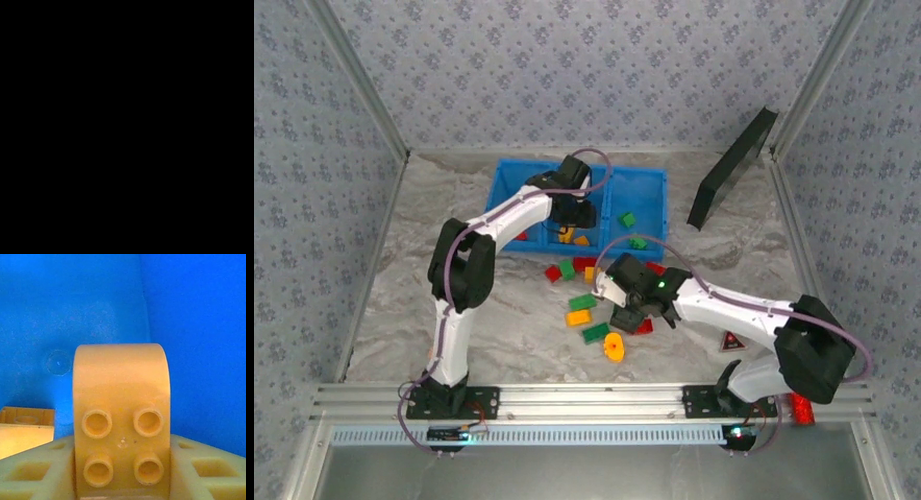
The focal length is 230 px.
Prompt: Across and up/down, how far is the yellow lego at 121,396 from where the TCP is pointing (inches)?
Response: right by 0.0 inches, up by 1.2 inches

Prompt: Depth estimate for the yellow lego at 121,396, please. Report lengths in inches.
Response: 2.9 inches

